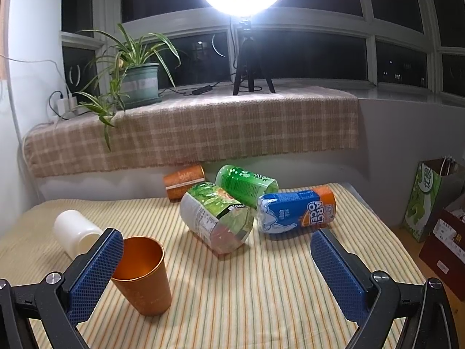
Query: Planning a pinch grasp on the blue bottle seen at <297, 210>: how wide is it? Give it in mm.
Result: 62 mm
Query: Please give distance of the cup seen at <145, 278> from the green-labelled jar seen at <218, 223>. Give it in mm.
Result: 127 mm
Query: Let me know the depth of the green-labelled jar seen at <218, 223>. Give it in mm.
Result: 291 mm
